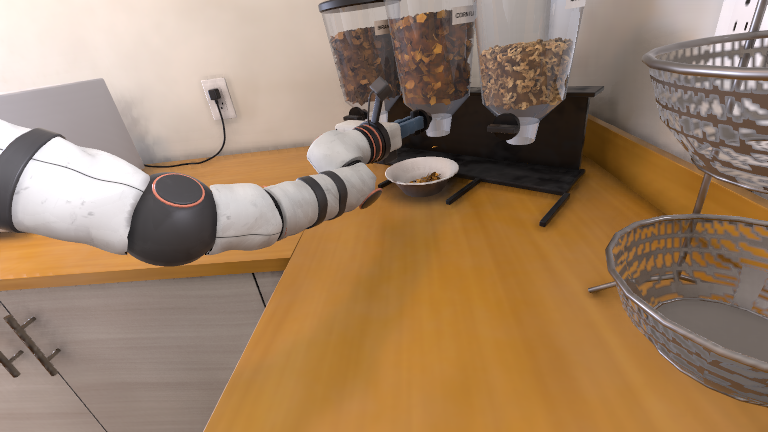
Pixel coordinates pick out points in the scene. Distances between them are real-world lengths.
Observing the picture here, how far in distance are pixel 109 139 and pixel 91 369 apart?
62.9 cm

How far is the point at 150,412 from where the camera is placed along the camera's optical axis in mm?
839

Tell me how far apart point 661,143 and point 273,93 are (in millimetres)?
996

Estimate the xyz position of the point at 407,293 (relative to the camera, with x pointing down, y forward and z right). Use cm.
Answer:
(10.1, 46.3, 3.1)

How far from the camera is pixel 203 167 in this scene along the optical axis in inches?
43.98

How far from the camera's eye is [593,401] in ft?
1.008

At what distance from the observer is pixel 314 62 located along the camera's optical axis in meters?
1.060

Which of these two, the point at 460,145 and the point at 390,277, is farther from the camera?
the point at 460,145

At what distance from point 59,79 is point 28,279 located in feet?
2.744

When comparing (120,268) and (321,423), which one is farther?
(120,268)

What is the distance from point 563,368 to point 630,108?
0.534m

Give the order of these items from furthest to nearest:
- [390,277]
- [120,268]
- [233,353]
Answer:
[233,353]
[120,268]
[390,277]

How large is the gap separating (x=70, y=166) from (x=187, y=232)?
9.4cm

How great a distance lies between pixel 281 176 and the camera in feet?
3.093

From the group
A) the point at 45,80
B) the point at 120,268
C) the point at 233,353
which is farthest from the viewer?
the point at 45,80

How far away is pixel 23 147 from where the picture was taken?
261 mm

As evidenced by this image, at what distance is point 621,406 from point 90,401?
1074 mm

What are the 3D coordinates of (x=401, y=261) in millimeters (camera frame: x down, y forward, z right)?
(68, 529, 26)

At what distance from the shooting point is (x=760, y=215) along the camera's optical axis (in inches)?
15.49

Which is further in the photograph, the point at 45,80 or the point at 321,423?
the point at 45,80

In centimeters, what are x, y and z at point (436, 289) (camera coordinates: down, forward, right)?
(9.6, 46.3, 6.9)

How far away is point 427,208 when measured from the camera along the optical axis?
2.197 feet

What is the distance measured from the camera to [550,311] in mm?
404
